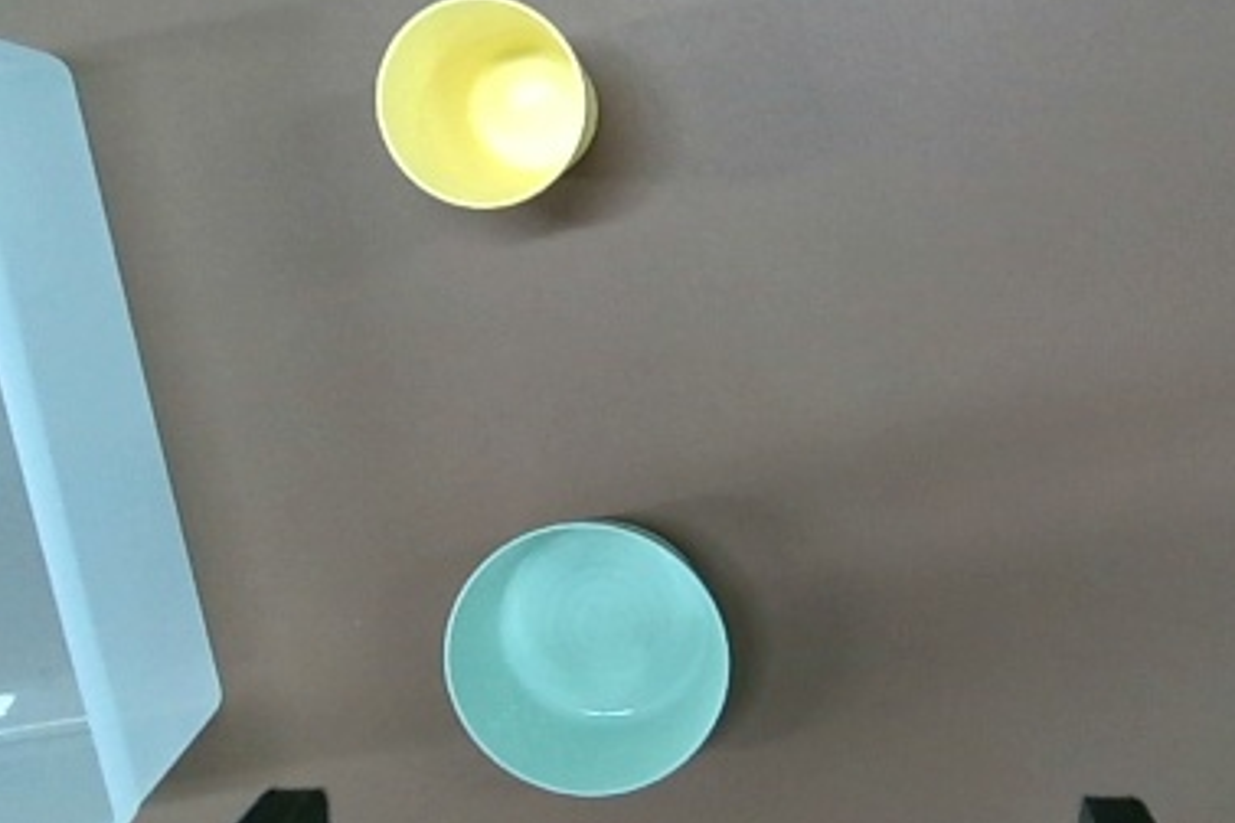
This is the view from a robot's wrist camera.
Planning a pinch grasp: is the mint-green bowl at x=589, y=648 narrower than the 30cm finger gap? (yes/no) yes
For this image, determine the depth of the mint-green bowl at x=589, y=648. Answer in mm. The camera is 573mm from the mint-green bowl at x=589, y=648.
